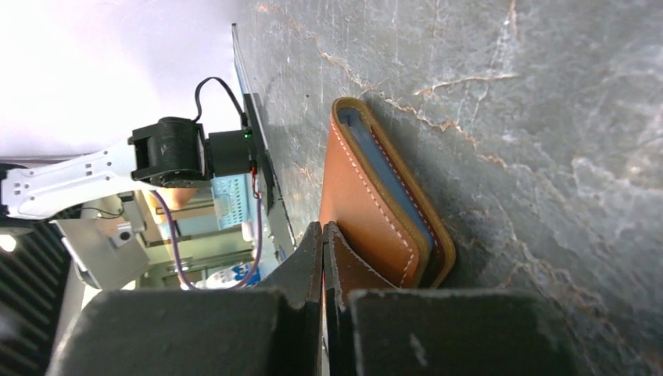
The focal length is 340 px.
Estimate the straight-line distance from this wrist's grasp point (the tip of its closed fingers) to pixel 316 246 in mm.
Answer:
40

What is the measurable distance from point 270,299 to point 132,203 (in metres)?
0.970

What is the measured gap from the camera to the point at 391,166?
96mm

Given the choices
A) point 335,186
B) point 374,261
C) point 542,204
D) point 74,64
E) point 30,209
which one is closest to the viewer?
point 542,204

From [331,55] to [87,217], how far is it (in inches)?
33.22

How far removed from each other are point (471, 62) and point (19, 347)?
13.457 ft

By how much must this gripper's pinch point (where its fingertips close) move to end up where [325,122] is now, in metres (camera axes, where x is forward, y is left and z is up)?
(0.016, 0.000, 0.049)

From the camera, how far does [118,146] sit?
1.354ft

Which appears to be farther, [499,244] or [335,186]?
[335,186]

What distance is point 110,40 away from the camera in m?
0.598

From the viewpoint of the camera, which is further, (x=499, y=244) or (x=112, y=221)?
(x=112, y=221)

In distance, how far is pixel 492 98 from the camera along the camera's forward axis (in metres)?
0.061

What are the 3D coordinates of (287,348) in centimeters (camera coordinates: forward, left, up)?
(4.2, 0.5, -2.0)

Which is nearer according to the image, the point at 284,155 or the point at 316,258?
the point at 316,258

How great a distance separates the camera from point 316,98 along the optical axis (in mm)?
175

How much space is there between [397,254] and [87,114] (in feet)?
2.629

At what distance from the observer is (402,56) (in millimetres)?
85

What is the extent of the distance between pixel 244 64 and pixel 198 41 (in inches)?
8.71

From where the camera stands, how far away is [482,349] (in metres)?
0.030

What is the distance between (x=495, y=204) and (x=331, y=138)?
0.199 ft

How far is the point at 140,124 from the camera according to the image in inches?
28.88

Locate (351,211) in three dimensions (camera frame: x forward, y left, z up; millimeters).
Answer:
(109, -7, -7)

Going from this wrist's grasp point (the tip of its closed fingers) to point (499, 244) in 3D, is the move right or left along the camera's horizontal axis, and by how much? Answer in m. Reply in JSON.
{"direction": "right", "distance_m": 0.036}

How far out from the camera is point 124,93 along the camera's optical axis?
67.5cm

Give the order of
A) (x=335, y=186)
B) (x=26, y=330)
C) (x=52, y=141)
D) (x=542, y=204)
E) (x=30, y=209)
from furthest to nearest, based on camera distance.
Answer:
(x=26, y=330), (x=52, y=141), (x=30, y=209), (x=335, y=186), (x=542, y=204)

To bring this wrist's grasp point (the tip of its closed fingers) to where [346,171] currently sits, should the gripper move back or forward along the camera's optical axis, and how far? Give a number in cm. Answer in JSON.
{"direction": "back", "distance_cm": 4.4}

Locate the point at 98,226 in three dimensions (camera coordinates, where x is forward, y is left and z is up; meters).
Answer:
(0.787, 0.542, -0.088)
